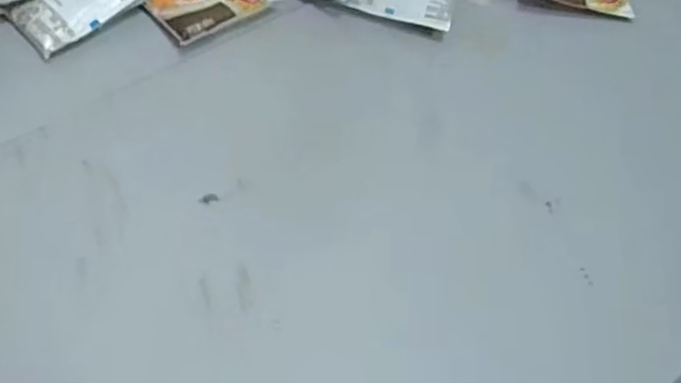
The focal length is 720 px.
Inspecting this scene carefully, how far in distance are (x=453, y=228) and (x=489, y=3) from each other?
0.258 meters

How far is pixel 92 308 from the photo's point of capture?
0.436 metres

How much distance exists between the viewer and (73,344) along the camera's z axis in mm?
422

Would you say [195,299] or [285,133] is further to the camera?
[285,133]

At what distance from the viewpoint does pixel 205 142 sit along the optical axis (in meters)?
0.522

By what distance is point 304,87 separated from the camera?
0.572m

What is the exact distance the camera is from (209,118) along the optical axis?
536 millimetres

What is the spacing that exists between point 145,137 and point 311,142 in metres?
0.122

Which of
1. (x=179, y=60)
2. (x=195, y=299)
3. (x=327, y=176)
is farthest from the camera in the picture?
(x=179, y=60)

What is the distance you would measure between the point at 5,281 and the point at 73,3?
0.830 feet

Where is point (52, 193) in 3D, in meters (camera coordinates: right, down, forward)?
(-0.197, 0.001, 0.483)

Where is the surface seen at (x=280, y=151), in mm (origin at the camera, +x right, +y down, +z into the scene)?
(-45, -30, 525)

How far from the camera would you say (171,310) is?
0.438 meters

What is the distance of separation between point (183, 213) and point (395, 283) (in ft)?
0.489

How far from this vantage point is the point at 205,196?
49.0 centimetres

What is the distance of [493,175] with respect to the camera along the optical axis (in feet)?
1.740

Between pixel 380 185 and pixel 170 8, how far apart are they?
0.235 meters

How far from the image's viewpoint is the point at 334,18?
0.621 metres

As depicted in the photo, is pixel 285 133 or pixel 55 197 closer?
pixel 55 197

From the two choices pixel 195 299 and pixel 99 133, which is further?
pixel 99 133

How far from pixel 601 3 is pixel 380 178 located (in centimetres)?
29.4

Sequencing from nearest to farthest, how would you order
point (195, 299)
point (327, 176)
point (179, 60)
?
point (195, 299)
point (327, 176)
point (179, 60)

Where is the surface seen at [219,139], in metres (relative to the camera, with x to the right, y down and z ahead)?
(-0.090, -0.039, 0.524)
